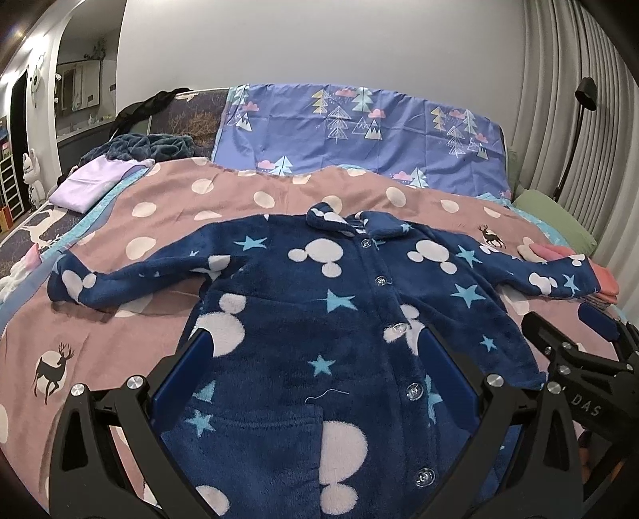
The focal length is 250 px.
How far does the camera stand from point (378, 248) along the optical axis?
0.398 metres

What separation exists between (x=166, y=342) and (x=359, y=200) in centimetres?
61.5

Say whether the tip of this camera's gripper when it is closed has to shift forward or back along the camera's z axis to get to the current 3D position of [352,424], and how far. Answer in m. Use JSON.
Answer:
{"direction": "forward", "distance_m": 0.040}

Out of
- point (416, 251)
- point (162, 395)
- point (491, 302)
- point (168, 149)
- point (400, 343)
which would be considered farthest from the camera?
point (168, 149)

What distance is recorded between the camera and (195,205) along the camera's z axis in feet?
1.905

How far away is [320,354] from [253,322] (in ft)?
0.258

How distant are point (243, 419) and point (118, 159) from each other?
107.6 centimetres

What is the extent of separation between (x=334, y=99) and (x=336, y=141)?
222 mm

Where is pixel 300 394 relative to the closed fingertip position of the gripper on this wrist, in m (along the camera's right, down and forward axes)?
(-0.013, 0.085, 0.064)

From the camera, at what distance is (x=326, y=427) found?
0.169 meters

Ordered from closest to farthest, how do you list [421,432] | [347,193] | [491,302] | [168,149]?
[421,432]
[491,302]
[347,193]
[168,149]

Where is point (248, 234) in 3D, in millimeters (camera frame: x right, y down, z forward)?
(-112, -41, 399)

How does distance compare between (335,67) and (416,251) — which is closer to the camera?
(416,251)

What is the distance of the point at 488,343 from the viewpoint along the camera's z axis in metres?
0.236

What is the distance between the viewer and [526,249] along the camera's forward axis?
1.854 ft

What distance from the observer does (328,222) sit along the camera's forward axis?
42.0 centimetres

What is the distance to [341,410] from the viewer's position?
184 mm

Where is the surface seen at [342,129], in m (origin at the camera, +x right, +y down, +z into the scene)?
(0.119, -0.585, 0.997)

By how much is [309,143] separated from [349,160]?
7.52 inches

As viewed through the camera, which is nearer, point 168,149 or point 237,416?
point 237,416

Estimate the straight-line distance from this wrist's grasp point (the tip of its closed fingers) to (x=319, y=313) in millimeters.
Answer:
145

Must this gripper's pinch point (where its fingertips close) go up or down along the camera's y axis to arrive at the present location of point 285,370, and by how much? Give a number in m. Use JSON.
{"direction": "down", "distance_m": 0.069}

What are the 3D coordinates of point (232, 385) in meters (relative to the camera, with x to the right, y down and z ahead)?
(-0.075, 0.113, 0.191)

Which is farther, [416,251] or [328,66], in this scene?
[328,66]

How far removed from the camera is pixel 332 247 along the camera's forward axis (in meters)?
0.388

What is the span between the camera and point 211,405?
0.560 ft
